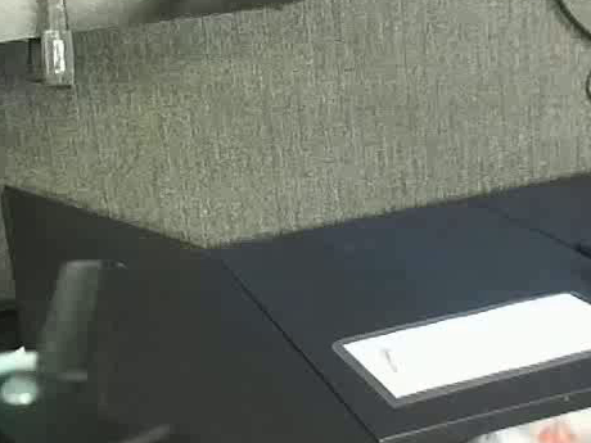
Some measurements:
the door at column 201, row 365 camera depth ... 35 in
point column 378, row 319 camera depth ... 42 in
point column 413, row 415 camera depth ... 33 in
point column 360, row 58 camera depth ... 57 in
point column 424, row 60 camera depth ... 58 in
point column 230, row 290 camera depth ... 47 in
